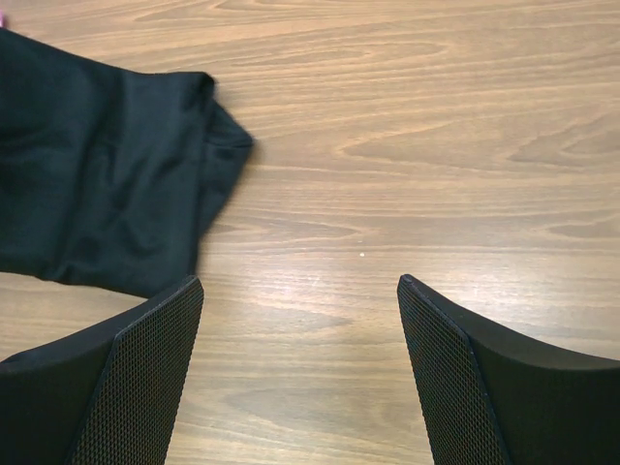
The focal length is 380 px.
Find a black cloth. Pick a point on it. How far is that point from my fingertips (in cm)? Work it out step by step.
Where the fingertips would meet: pixel (297, 284), depth ≈ 14.9 cm
Black cloth: pixel (121, 160), depth ≈ 36.1 cm
Forward = object depth - fingertip depth = 36.1 - 14.9 = 21.2 cm
Right of the fingertips ≈ -17.7 cm
Down from the fingertips ≈ -9.1 cm
Straight-line distance = sqrt(forward^2 + right^2 + down^2) = sqrt(21.2^2 + (-17.7)^2 + (-9.1)^2) = 29.1 cm
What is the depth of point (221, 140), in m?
0.35
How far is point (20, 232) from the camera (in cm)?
35.5
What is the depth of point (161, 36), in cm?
40.8
